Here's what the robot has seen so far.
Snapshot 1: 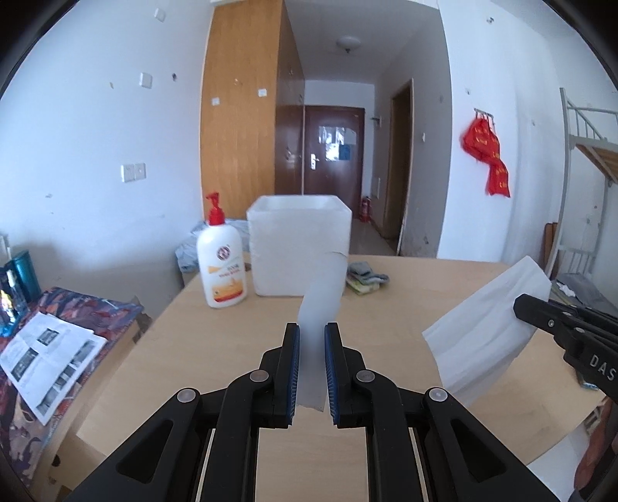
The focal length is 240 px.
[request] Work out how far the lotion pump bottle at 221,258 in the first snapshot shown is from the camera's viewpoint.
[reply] Maybe 35.8 cm.
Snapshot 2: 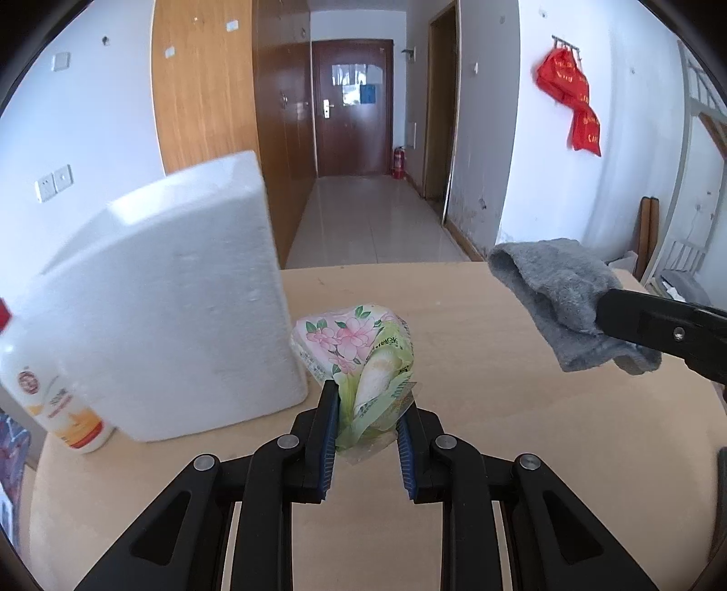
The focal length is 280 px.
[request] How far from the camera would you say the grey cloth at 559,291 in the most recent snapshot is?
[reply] That's 8.9 cm.
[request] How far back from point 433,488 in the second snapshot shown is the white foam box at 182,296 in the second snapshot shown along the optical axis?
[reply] Something like 4.0 cm.
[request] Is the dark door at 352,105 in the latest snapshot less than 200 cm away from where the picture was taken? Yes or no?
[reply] no
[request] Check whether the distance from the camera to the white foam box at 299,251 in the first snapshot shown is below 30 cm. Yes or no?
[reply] no
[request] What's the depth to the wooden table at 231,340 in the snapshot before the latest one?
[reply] Looks like 32.1 cm.
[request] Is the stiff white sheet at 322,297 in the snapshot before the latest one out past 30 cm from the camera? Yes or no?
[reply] no
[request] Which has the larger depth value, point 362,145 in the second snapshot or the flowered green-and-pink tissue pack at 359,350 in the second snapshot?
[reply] Point 362,145 in the second snapshot, I'd say.
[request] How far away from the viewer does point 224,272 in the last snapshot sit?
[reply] The camera is 10.8 cm from point 224,272 in the last snapshot.
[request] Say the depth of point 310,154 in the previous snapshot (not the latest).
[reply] It's about 367.3 cm away.
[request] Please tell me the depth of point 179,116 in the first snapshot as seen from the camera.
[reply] It's 111.5 cm away.
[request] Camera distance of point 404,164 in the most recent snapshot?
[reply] Looks like 320.3 cm.
